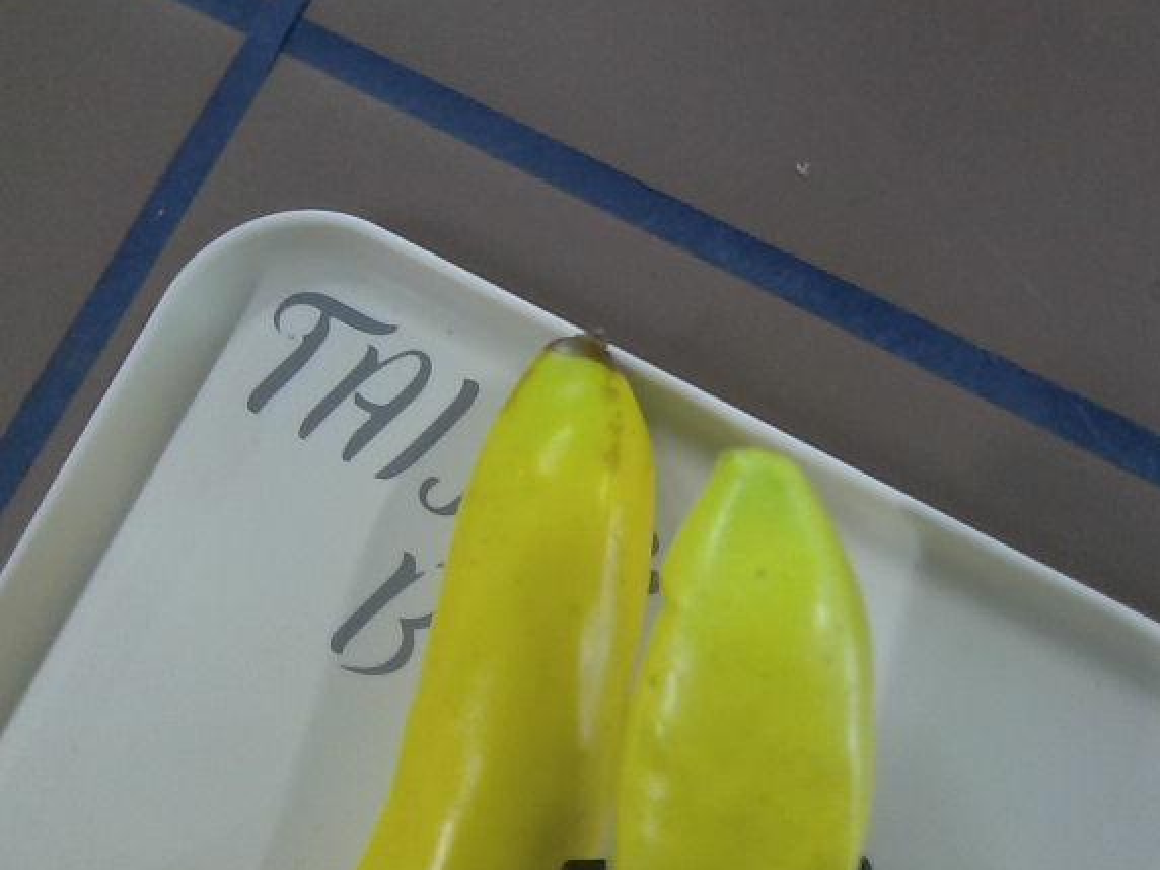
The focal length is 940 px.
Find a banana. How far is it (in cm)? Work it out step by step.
Pixel: (745, 777)
Endpoints: (643, 664), (871, 684)
Size in the image = √((871 − 643)² + (684 − 664)²) = 229 px
True size ≈ 3.4 cm
Distance = focal length × true size / size in the image = 940 × 3.4 / 229 = 14.0 cm
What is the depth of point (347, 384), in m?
0.21
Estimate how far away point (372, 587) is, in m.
0.20
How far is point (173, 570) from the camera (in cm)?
20.4
